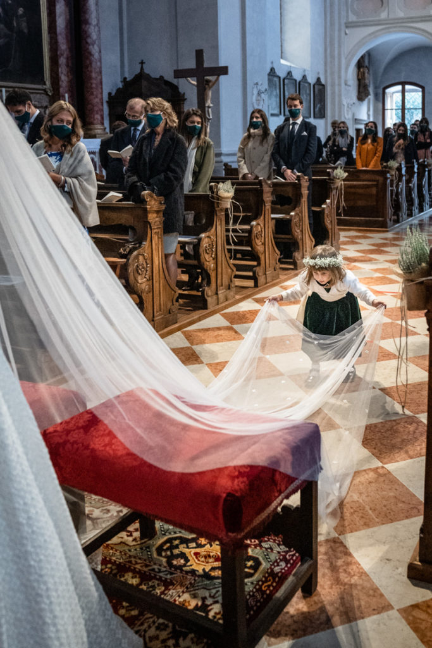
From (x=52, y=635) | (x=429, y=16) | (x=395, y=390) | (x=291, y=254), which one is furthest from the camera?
(x=429, y=16)

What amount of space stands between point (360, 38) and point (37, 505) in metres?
17.8

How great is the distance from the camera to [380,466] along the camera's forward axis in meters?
2.93

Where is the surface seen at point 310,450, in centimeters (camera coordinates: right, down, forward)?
(27, 36, 195)

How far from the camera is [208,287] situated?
228 inches

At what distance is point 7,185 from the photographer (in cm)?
183

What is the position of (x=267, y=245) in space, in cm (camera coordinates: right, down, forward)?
(50, -76, 670)

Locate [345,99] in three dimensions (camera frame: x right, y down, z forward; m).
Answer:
(3.35, -5.84, 17.89)

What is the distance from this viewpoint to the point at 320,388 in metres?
2.99

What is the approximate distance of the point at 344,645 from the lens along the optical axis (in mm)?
1902

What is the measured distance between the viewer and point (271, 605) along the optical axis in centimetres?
192

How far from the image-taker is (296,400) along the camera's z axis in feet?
9.87

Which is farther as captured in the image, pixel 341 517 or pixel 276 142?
pixel 276 142

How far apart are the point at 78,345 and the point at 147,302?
3041mm

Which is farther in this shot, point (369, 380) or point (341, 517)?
point (369, 380)

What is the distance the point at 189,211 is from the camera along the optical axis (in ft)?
20.2

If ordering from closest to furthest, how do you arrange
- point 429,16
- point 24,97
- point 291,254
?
point 24,97, point 291,254, point 429,16

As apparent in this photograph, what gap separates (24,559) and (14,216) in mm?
899

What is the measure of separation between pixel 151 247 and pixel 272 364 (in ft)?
6.72

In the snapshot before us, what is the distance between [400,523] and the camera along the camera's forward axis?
2.49m

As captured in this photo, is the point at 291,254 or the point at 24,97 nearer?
the point at 24,97

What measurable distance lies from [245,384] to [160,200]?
226cm

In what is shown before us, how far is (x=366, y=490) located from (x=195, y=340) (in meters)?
2.33
